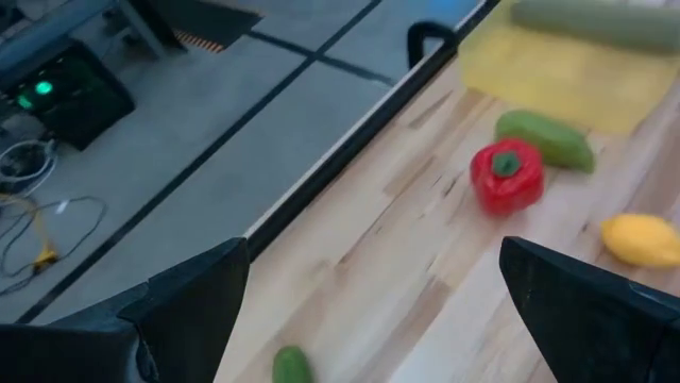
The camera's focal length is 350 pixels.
Prompt: Someone meant to say 'the left one' of the lemon and the red pepper at column 506, row 166, as the camera sees them, but said 'the right one' by mistake. Which did they intend, the red pepper at column 506, row 166 or the lemon?
Response: the red pepper

Prompt: Scanning the image like a line of Arabic text, which would you come to first, the red pepper at column 506, row 166 or the lemon?
Response: the lemon

Prompt: If the green cucumber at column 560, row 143 were removed, would the number of items to the right of the gripper, from the camera's view, go down?
Response: yes

